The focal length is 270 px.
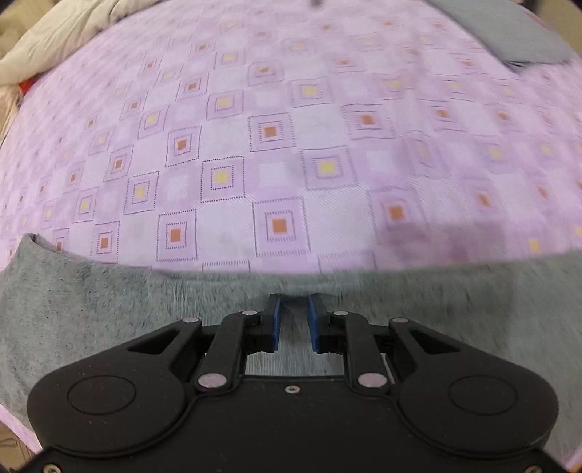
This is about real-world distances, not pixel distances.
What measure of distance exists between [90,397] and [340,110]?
20.7cm

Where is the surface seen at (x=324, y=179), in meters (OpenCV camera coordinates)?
(0.018, -0.038, 0.159)

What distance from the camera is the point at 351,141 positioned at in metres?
0.168

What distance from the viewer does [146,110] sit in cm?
20.0

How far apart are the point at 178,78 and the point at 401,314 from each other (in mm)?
269

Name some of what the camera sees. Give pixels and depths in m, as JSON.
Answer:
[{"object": "pants", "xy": [109, 309], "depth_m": 0.146}]

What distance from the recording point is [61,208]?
17.8cm

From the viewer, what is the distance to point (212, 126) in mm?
186

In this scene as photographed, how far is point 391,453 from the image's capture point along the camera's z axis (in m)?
0.038

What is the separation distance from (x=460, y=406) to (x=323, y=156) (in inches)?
5.95

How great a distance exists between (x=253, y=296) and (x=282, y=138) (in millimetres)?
106

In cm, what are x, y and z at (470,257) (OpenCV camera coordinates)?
(10.4, 0.8, 13.6)

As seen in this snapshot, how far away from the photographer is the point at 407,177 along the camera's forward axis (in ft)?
0.505

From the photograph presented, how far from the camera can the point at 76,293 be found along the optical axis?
15.1 centimetres

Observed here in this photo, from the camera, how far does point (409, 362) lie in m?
0.071

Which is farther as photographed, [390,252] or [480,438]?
[390,252]

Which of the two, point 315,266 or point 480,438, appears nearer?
point 480,438
